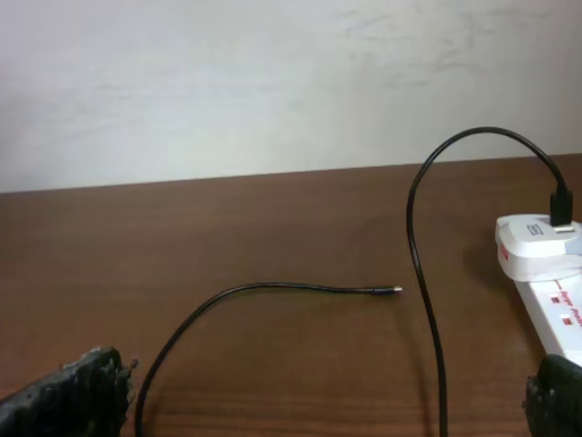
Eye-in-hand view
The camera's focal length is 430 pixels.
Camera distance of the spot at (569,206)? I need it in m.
Roughly 0.310 meters.
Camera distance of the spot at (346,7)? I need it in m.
Roughly 0.518 meters.
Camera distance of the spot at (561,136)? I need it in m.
Roughly 0.557 meters.
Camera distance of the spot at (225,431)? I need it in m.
Roughly 0.282 meters.
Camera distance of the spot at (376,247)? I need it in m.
Roughly 0.436 meters.
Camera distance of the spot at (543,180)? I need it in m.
Roughly 0.507 meters.
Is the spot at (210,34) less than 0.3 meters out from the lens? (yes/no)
no
